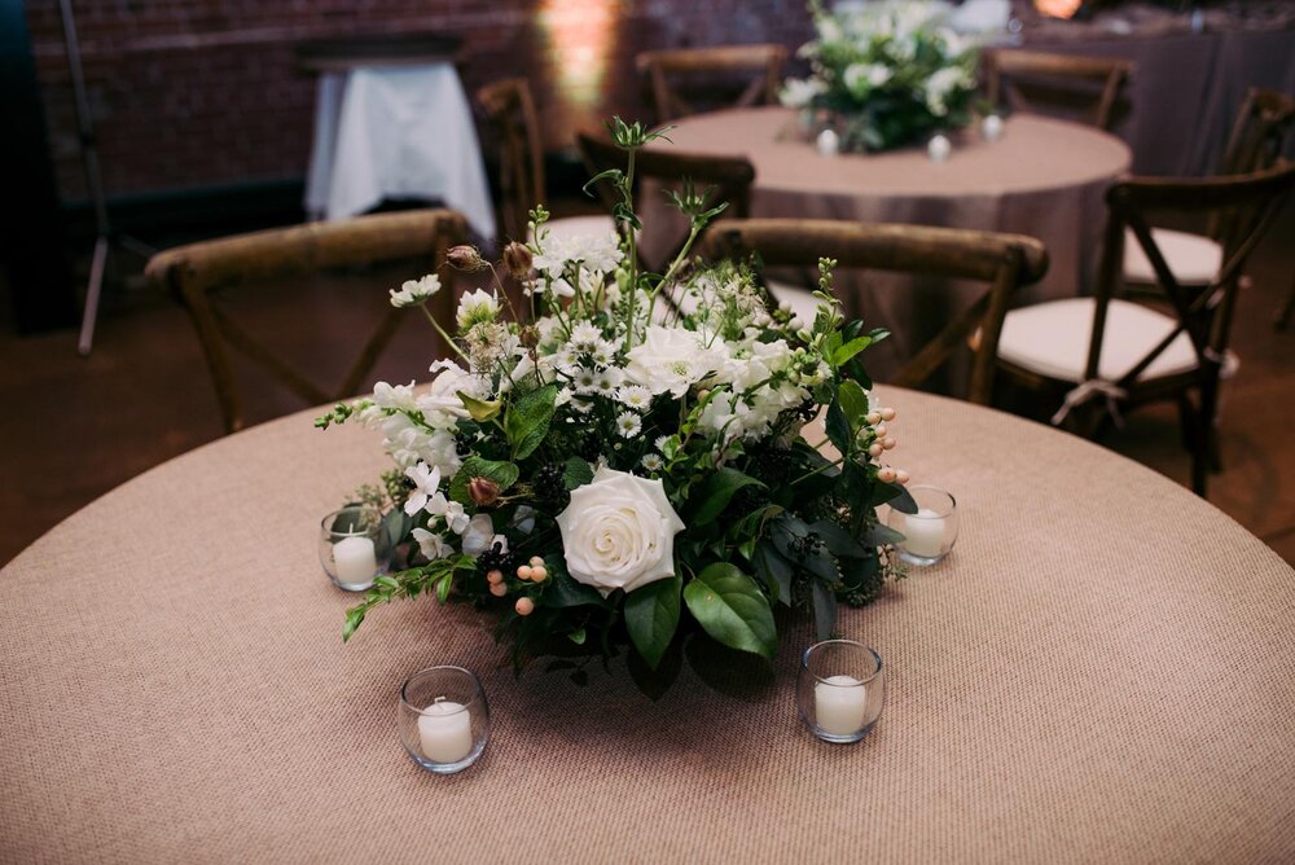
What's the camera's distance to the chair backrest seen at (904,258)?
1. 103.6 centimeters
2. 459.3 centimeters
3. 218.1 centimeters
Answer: 3
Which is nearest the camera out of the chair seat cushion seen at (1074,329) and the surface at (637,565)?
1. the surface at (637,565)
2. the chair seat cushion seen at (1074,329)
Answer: 1
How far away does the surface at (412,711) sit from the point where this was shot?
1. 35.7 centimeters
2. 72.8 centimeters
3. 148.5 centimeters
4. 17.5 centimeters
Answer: 3
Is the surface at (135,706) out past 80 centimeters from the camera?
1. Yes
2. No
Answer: 1
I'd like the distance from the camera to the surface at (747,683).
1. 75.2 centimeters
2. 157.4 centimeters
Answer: 2
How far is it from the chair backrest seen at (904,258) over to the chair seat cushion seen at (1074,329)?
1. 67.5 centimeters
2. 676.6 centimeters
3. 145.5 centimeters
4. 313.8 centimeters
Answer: 1
